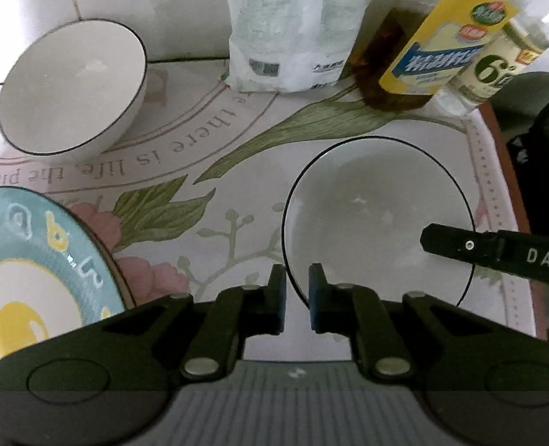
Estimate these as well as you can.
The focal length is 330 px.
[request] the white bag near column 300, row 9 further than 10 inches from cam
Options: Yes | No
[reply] No
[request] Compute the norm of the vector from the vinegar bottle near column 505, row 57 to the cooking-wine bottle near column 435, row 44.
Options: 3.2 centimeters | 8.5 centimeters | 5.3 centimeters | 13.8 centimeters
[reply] 8.5 centimeters
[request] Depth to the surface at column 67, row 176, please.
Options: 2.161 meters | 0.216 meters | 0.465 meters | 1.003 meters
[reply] 0.216 meters
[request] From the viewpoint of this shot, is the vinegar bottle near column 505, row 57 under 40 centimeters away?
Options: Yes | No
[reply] Yes
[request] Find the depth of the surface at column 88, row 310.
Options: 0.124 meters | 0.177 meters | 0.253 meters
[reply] 0.177 meters
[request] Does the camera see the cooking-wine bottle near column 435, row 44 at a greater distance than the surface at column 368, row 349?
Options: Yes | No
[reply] Yes
